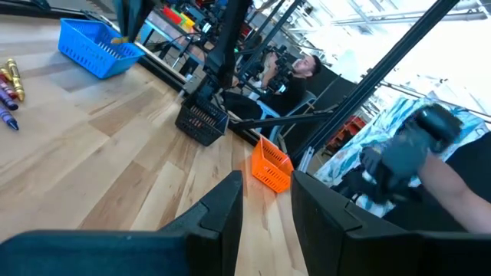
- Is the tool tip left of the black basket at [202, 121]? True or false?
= false
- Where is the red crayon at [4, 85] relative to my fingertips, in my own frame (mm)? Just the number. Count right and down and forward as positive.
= -311, -15, 211
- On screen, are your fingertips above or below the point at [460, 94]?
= below
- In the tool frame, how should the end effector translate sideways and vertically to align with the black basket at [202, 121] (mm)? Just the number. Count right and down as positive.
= -108, 88
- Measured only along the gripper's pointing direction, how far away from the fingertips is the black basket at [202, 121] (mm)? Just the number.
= 412
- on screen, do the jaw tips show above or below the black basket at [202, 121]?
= below
